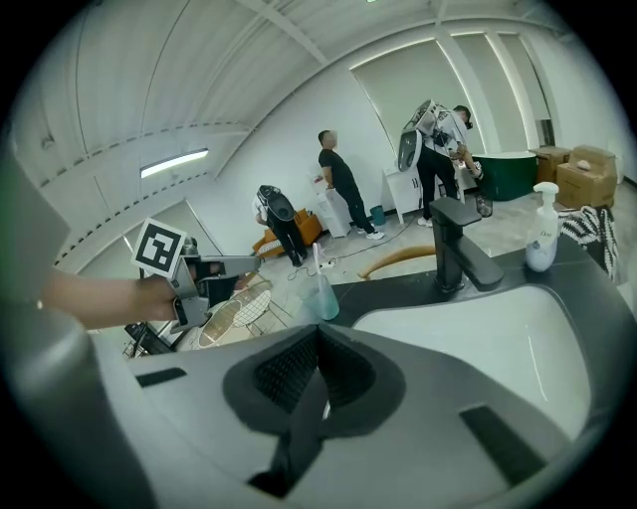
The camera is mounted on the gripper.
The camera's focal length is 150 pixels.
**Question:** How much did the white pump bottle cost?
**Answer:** I can't tell the price of the pump bottle from a photo.

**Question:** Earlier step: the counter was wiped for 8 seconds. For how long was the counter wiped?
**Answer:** 8 seconds

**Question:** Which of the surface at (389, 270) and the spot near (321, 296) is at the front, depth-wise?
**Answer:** spot near (321, 296)

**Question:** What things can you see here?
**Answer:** Sink, black faucet, pump bottle, cardboard boxes, people, chairs, square black-and-white marker, ceiling light

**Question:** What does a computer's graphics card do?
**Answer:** It processes and produces the images shown on the screen.

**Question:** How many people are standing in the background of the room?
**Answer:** There are three people standing in the background.

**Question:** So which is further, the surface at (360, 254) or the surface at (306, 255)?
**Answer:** surface at (306, 255)

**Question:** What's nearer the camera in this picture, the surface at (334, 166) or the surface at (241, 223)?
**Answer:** surface at (334, 166)

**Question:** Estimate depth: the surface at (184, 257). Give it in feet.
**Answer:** 0.5

